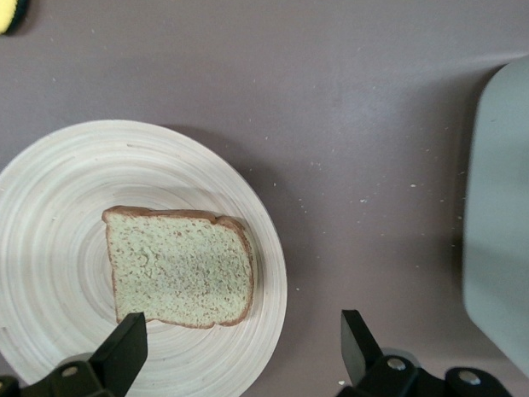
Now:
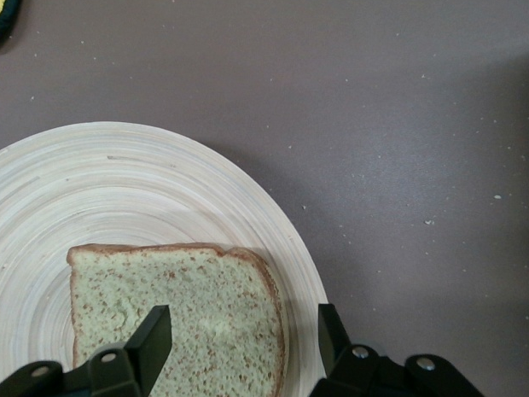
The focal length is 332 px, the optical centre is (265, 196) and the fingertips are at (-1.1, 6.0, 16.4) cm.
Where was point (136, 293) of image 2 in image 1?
[154, 244]
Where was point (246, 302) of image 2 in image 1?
[230, 255]
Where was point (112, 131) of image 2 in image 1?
[130, 127]
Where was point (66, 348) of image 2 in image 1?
[105, 275]
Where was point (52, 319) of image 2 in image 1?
[92, 255]
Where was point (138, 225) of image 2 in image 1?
[152, 194]
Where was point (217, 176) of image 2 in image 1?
[211, 166]
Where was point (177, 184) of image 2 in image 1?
[180, 168]
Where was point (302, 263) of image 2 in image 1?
[268, 231]
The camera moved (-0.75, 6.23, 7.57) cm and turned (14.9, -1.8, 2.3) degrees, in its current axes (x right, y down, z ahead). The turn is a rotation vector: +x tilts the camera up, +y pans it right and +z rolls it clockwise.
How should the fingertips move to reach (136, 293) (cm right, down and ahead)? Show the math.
In image 1: (154, 244)
Lens distortion: small
Without the rotation = (154, 244) rotated by (-14.9, 1.8, -2.3) degrees = (161, 341)
Shift in y = 341 − 293 = 48 px
Pixels from centre = 341 − 196 = 145 px
Depth = (focal length × move down − pixels from centre × move ahead) / shift = (332 × 6.23 − 145 × 7.57) / 48 = (2068.36 − 1097.65) / 48 = 970.71 / 48 = 20.2 cm
Right of the camera ≈ -8.0 cm
Down from the camera ≈ 5.9 cm
Offset = (right, down, depth) − fingertips = (-8.0, 5.9, 20.2) − (-1.1, 6.0, 16.4) = (-6.9, -0.1, 3.8) cm
If I closed now, would that point be between the fingertips? no
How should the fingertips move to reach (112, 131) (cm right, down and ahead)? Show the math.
In image 1: (130, 127)
Lens distortion: small
Without the rotation = (130, 127) rotated by (-14.9, 1.8, -2.3) degrees = (143, 220)
Shift in y = 220 − 131 = 89 px
Pixels from centre = 220 − 196 = 24 px
Depth = (focal length × move down − pixels from centre × move ahead) / shift = (332 × 6.23 − 24 × 7.57) / 89 = (2068.36 − 181.68) / 89 = 1886.68 / 89 = 21.2 cm
Right of the camera = (x − centre x) × depth / focal length = (112 − 265) × 21.2 / 332 = -9.8 cm
Down from the camera = (y − centre y) × depth / focal length = (131 − 196) × 21.2 / 332 = -4.2 cm
Offset = (right, down, depth) − fingertips = (-9.8, -4.2, 21.2) − (-1.1, 6.0, 16.4) = (-8.7, -10.2, 4.8) cm
If I closed now, would that point be between the fingertips? no
